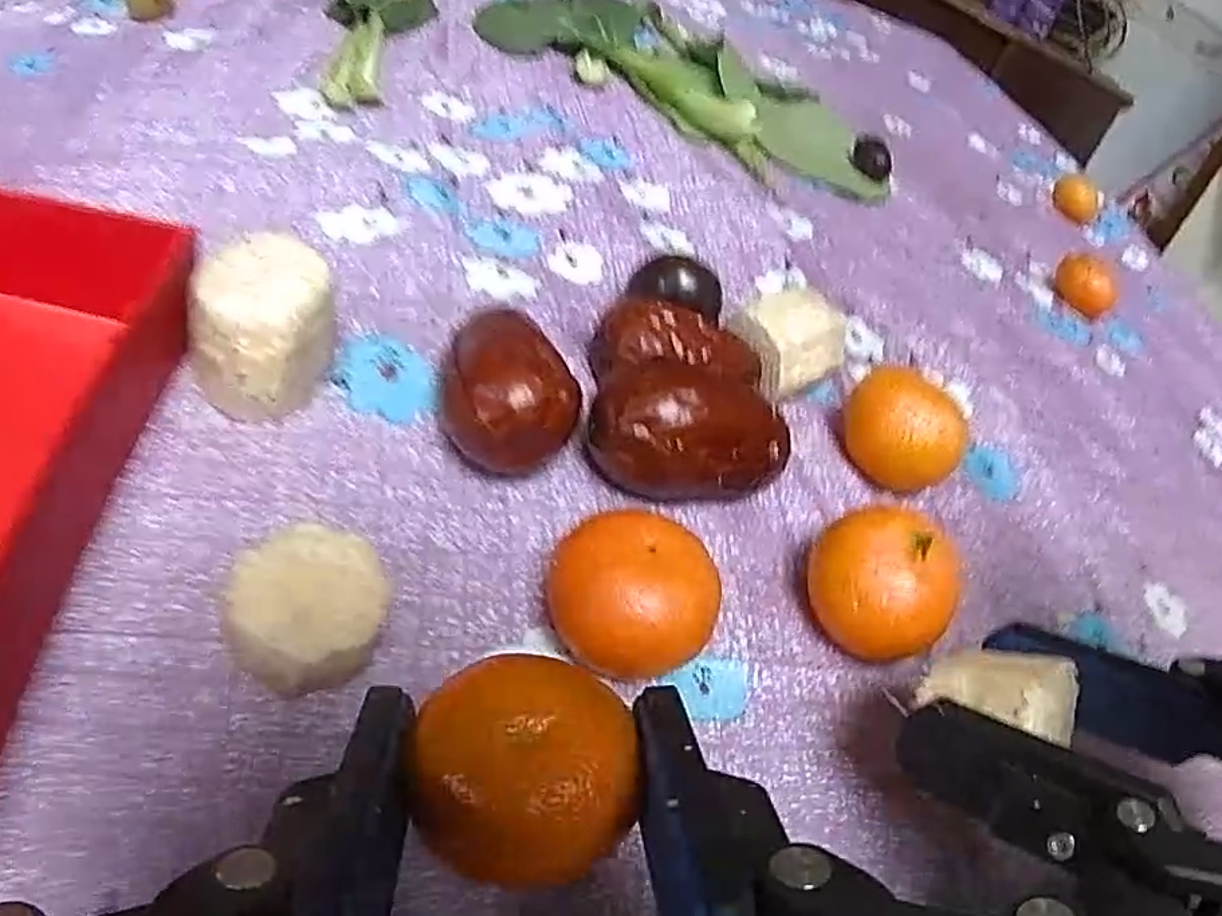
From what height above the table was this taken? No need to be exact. 143 mm.
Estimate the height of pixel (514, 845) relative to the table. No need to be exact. 39 mm.
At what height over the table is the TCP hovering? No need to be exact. 22 mm.
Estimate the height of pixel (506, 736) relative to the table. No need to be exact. 44 mm.
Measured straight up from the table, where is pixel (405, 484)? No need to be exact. 0 mm.
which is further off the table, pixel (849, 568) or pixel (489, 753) Pixel (489, 753).
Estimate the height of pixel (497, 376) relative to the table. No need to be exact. 24 mm.
